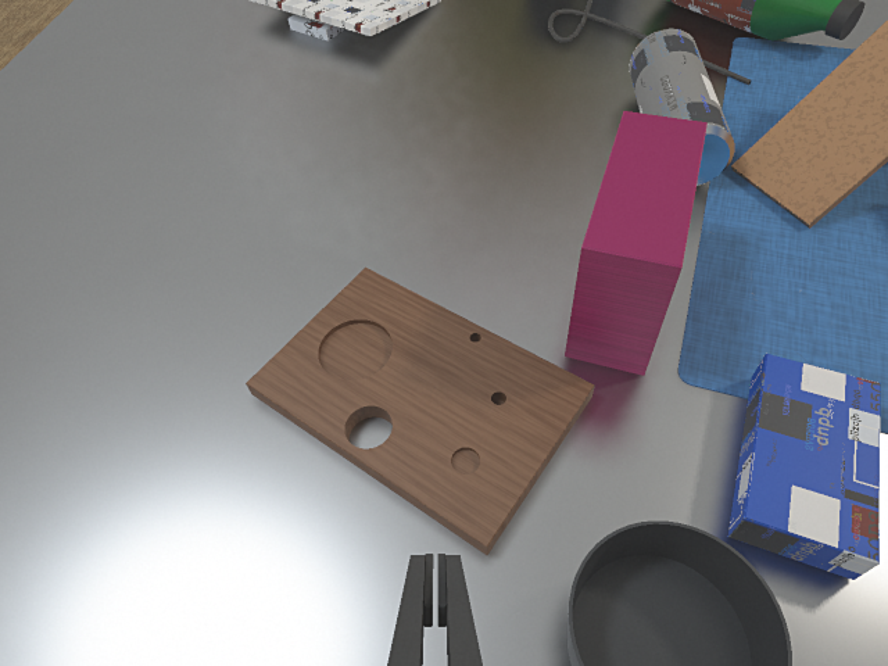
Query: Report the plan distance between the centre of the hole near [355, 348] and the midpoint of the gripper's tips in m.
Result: 0.191 meters
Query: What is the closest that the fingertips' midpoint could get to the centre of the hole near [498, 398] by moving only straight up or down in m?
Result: 0.144 meters
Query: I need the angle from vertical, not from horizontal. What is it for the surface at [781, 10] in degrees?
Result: 7°
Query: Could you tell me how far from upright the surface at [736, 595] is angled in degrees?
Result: 5°
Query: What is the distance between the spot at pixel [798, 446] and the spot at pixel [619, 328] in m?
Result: 0.102 meters
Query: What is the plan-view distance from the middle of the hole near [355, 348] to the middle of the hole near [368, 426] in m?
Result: 0.054 meters
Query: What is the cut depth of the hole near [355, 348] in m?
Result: 0.004 meters
